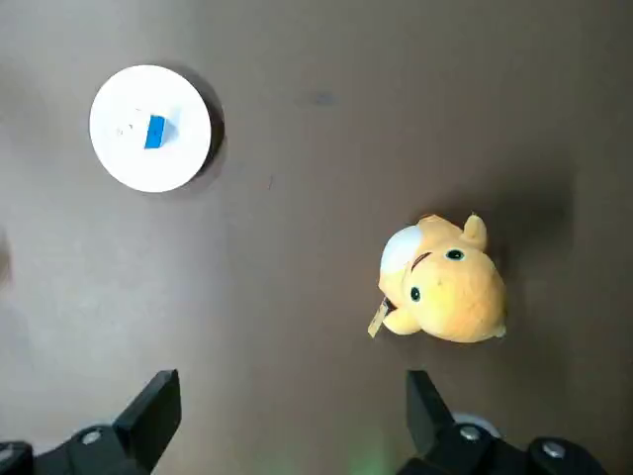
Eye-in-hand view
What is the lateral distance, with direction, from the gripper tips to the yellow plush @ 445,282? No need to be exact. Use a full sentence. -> I need to move sideways to line up with the yellow plush @ 445,282, and the move is 14 centimeters to the right.
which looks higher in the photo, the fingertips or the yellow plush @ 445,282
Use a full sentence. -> In the photo, the yellow plush @ 445,282 appears higher than the fingertips.
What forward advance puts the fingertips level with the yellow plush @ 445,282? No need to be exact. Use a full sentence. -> In the pointing direction, the distance still to close between the jaws and the yellow plush @ 445,282 is 24 centimeters.
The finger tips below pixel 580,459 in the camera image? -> No.
